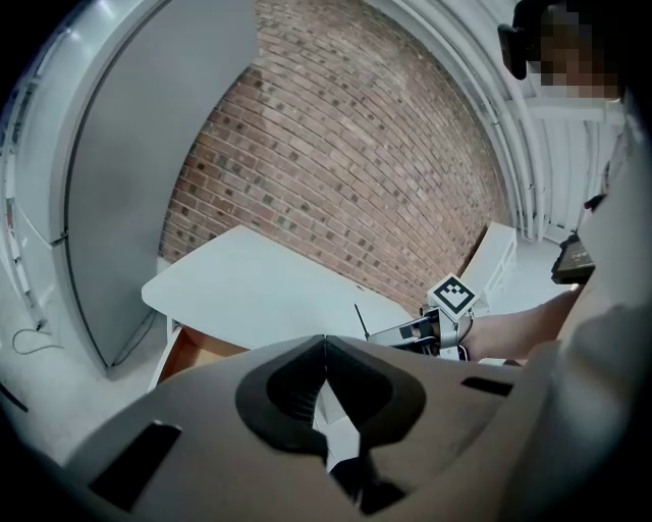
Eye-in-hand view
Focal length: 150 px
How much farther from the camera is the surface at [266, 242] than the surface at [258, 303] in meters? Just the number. 0.373
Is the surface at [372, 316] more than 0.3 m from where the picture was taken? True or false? True
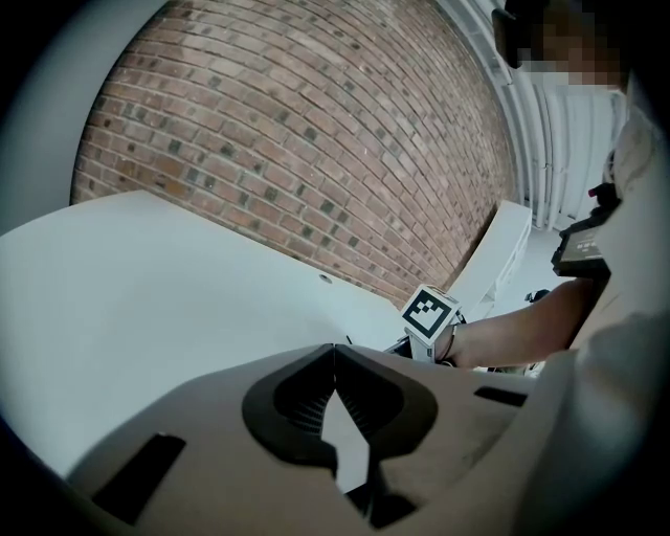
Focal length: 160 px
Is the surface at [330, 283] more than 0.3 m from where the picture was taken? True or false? True
